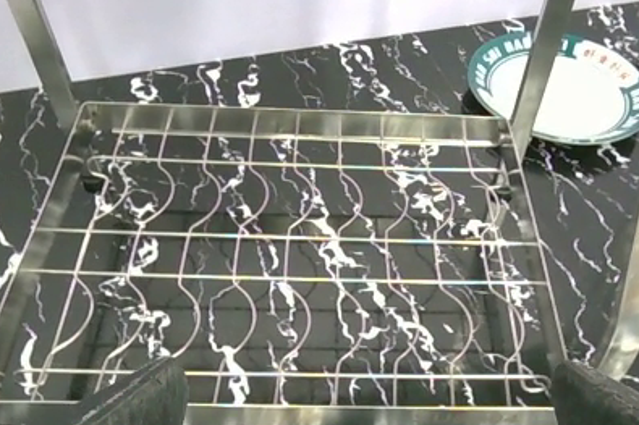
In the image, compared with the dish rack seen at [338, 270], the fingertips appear lower.
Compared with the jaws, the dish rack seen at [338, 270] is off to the left.
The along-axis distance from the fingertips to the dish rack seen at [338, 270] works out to 280 millimetres.
